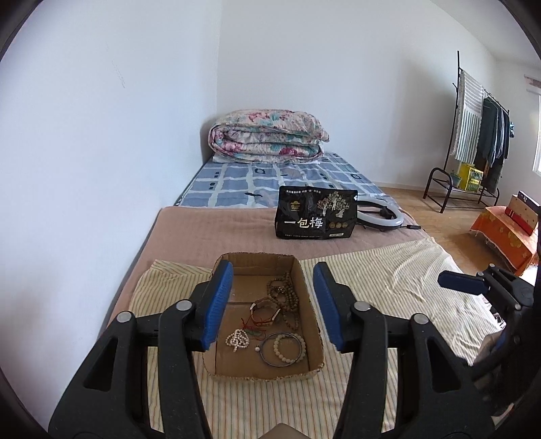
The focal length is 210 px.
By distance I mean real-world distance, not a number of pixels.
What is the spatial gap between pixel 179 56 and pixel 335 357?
1.065 metres

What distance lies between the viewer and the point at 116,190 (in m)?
0.386

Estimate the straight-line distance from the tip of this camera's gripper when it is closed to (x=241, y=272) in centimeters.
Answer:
33.5

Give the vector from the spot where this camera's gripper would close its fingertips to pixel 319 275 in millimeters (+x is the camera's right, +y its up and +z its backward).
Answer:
(26, 1, 23)

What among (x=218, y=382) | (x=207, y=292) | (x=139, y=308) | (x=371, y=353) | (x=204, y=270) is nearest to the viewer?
(x=371, y=353)

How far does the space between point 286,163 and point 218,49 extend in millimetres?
1118

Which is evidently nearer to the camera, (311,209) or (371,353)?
(371,353)

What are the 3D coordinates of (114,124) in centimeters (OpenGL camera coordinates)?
(-35.6, 20.2, -34.1)

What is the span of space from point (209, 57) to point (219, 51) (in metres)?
0.344

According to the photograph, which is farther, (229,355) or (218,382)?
(229,355)

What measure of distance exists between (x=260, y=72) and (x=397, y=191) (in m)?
1.738

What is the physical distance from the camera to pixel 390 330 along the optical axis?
0.065m

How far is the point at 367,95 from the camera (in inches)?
58.57

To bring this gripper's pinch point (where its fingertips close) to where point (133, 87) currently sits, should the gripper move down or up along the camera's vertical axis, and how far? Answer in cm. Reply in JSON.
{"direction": "up", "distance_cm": 36.0}

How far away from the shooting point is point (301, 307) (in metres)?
0.367

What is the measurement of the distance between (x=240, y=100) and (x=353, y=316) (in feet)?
5.634

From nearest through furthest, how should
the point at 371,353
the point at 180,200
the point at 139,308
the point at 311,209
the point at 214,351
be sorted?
the point at 371,353
the point at 214,351
the point at 139,308
the point at 311,209
the point at 180,200

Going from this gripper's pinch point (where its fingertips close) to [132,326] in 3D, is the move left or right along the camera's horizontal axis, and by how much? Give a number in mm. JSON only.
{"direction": "left", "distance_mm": 55}

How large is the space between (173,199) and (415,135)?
2.213 meters

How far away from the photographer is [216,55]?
1.217 meters

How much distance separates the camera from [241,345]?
11.78 inches

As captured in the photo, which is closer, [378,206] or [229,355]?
[229,355]

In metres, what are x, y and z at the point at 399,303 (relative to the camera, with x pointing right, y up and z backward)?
(0.296, -0.209, -0.384)

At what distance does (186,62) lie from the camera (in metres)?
0.694

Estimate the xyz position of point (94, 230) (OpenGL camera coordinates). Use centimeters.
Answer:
(-35.7, -3.6, -30.8)

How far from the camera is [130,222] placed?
0.455 metres

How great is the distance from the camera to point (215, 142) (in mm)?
1148
